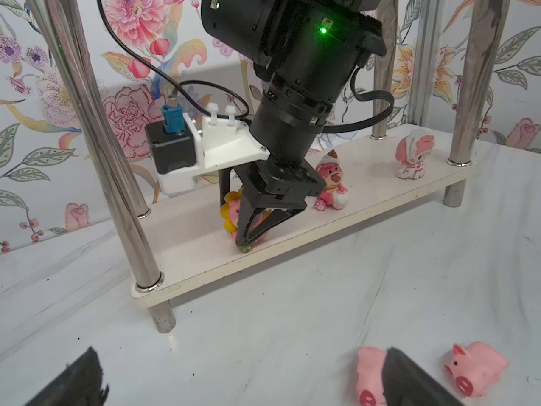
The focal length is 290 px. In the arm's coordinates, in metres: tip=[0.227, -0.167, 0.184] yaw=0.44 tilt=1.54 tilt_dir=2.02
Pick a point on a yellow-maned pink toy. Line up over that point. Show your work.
Yellow-maned pink toy: at (230, 212)
Spot straight below the gripper: below the image
Gap right in the image ≈ -0.020 m
Gap up in the image ≈ 0.214 m
Image right, in the arm's axes = (cos(yaw), sin(yaw)) = (cos(0.44), sin(0.44)) = (0.905, 0.426)
Image up, in the arm's axes = (-sin(yaw), cos(yaw)) = (-0.426, 0.905)
Move = gap right * image right + gap up * image up = -0.020 * (0.905, 0.426) + 0.214 * (-0.426, 0.905) = (-0.109, 0.185) m
Target = tip + move = (0.227, -0.167) + (-0.109, 0.185) = (0.118, 0.018) m
Length of the move = sqrt((-0.109)^2 + 0.185^2) = 0.215 m
Lined up to begin with (within 0.02 m)? 0.215 >= 0.02, so no
